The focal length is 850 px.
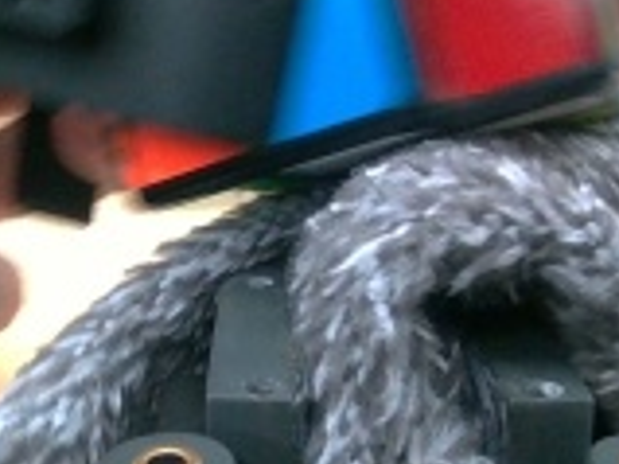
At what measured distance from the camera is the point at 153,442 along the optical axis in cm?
7.0

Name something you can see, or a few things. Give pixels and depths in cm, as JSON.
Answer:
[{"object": "grey fuzzy cloth", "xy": [558, 302], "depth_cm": 8.2}]

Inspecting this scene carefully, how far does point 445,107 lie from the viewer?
0.084 metres

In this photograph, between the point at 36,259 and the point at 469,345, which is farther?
the point at 36,259

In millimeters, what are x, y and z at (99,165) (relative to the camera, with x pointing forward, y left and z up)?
(157, 39, 12)

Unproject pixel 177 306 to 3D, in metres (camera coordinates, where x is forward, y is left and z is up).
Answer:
(0.094, 0.015, -0.008)

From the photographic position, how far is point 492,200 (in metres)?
0.078

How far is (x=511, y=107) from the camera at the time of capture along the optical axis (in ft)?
0.272

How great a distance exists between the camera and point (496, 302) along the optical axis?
84mm

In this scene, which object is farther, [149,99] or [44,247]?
[44,247]

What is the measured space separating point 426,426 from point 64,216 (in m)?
0.112

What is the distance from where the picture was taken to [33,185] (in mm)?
167

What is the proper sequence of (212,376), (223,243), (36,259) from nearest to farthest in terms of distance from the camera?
(212,376) < (223,243) < (36,259)

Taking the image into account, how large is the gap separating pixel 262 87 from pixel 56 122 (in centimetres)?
8.5

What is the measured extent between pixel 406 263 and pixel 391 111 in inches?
0.67

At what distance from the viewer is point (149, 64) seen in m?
0.083

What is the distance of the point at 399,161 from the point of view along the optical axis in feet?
0.269

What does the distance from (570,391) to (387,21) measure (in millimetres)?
39
